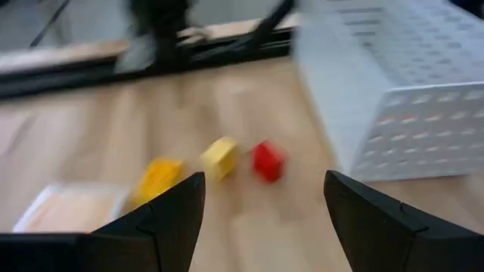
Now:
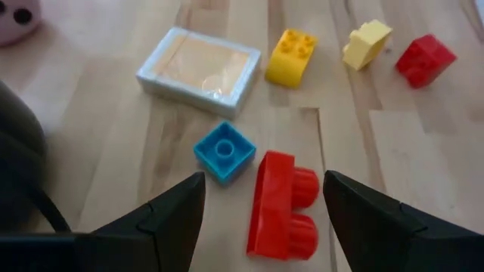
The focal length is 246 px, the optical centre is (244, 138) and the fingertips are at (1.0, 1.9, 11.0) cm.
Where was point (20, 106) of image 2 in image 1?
out of view
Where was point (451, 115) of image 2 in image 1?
[299, 202]
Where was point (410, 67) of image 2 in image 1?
[259, 168]
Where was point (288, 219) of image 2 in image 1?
out of view
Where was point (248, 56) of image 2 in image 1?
[115, 197]
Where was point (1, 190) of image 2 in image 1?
out of view
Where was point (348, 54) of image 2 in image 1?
[206, 169]
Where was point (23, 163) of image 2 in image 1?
out of view
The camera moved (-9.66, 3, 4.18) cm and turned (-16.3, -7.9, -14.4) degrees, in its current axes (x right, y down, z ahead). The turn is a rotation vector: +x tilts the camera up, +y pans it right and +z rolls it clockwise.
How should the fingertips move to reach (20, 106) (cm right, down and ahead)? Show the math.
In image 1: out of view, so can't triangulate
Estimated depth ≈ 15.1 cm
Right of the camera ≈ -14.0 cm
Down from the camera ≈ -2.0 cm
Offset = (right, down, depth) - fingertips = (-14.0, -2.0, 15.1) - (1.0, 1.9, 11.0) = (-15.0, -3.9, 4.1) cm
Would closing now pinch that exact spot? no
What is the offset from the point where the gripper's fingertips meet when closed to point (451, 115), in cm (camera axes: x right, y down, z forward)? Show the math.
In image 1: (299, 202)
Lens distortion: small
Corrected for the turn = (299, 202) rotated by (16.3, 7.9, 14.4) degrees = (324, 148)
Shift in x = 324 - 451 = -127 px
Pixels from centre = 324 - 244 = 80 px
Depth = (focal length * move right - pixels from centre * move ahead) / shift = (246 * (-9.66) - 80 * 4.18) / (-127) = (-2376.36 - 334.4) / (-127) = -2710.76 / (-127) = 21.3 cm
Right of the camera ≈ 18.2 cm
Down from the camera ≈ -2.0 cm
Offset = (right, down, depth) - fingertips = (18.2, -2.0, 21.3) - (1.0, 1.9, 11.0) = (17.2, -3.9, 10.3) cm
Would closing now pinch that exact spot? no
